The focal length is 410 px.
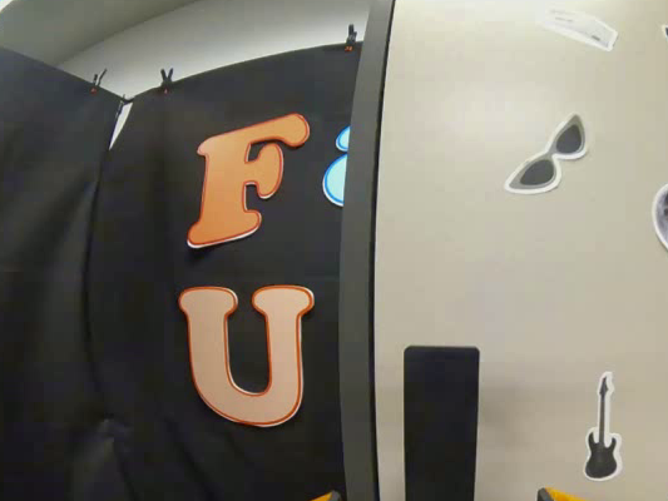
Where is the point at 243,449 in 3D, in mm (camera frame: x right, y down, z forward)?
(-213, 455, 754)

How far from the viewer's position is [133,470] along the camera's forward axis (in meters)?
0.770

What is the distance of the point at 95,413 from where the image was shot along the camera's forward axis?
2.540ft

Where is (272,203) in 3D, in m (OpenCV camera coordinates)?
(-0.123, -0.108, 0.805)

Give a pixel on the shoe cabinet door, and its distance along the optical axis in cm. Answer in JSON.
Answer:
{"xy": [626, 274], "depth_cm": 13.9}

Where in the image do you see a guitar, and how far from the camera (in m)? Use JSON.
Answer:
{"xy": [602, 431], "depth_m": 0.127}

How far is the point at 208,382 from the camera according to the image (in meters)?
0.800

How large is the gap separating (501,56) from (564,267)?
128 millimetres

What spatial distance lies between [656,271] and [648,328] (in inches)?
1.16

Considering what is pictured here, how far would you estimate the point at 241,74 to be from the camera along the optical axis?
922 mm

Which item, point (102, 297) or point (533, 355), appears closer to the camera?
point (533, 355)

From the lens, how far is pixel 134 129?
997mm

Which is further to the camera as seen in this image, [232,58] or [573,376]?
[232,58]

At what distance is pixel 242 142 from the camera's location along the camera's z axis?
0.860 m

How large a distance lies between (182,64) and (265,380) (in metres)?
1.005

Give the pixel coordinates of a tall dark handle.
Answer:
[441,469]

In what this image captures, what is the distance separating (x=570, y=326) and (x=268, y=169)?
2.463ft

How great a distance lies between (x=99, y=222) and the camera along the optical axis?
0.926 metres

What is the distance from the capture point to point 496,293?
153mm

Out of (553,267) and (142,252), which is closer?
(553,267)
